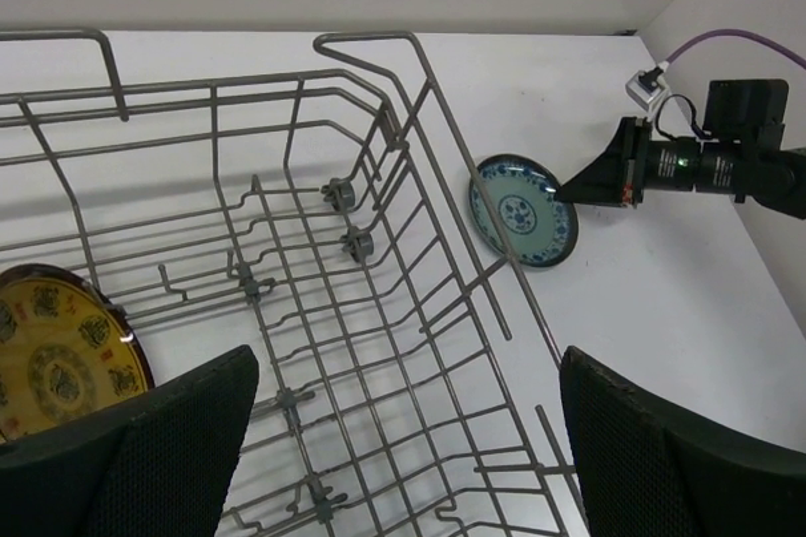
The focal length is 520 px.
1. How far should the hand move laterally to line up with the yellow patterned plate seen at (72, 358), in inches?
9 in left
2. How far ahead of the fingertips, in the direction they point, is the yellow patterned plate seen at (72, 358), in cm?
10 cm
